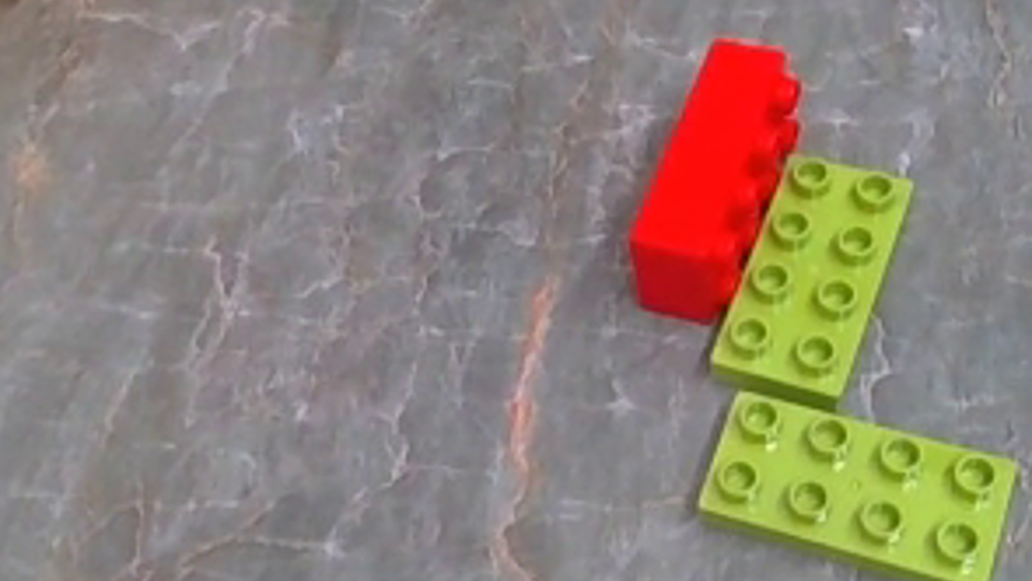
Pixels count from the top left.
Where would you grab the red brick at (x=715, y=176), its right or left side, to pull it in toward the middle of the image? -> left
Would the centre of the photo get closer to the red brick at (x=715, y=176) if the red brick at (x=715, y=176) were nudged slightly leftward? -> yes
